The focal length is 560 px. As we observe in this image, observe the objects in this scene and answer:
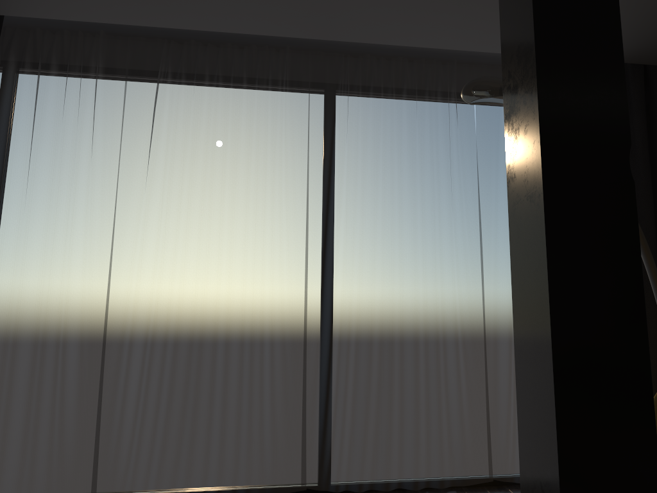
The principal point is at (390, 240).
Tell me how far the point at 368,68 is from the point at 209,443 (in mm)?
2477

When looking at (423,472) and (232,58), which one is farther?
(232,58)

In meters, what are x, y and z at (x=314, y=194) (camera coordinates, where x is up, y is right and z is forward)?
(0.29, -0.46, 3.46)

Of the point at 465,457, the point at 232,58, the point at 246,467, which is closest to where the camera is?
the point at 246,467

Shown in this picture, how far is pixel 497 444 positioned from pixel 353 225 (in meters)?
1.57

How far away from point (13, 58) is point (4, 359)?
1734 mm

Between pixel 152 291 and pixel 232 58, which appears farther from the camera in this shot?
pixel 232 58

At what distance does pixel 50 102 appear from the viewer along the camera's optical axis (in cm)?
330

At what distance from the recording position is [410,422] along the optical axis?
10.9 ft

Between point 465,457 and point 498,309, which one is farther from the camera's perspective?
point 498,309

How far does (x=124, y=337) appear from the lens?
3.16 metres

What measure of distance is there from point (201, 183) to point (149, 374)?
1126 mm

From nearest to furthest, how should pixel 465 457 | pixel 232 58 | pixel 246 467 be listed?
1. pixel 246 467
2. pixel 465 457
3. pixel 232 58

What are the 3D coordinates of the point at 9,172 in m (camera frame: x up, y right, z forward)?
(0.38, -2.15, 3.18)

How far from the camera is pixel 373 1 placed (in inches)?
110

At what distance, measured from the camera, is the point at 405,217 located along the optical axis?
3.55 metres

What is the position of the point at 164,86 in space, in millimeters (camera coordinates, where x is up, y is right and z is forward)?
(926, -1355, 3385)

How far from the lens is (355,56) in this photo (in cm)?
370

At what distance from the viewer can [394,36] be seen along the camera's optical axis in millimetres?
3107

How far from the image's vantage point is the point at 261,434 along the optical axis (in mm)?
3189

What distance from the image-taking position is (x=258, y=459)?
3.16m

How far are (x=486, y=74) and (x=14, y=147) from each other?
115 inches

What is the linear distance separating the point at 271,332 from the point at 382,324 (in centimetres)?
66
